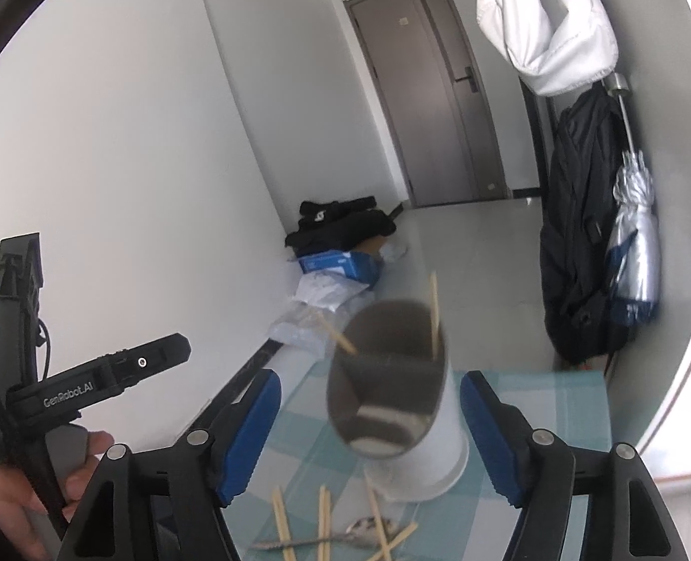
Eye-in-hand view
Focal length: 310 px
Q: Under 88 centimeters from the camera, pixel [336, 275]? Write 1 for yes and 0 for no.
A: 0
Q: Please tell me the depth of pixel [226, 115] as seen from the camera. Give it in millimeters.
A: 1147 millimeters
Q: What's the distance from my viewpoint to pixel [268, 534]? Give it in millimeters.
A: 249 millimeters
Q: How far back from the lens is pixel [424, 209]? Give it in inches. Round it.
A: 98 inches
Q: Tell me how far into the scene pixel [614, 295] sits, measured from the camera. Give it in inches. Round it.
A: 11 inches
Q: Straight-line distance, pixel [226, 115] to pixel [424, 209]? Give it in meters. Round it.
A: 1.80 meters
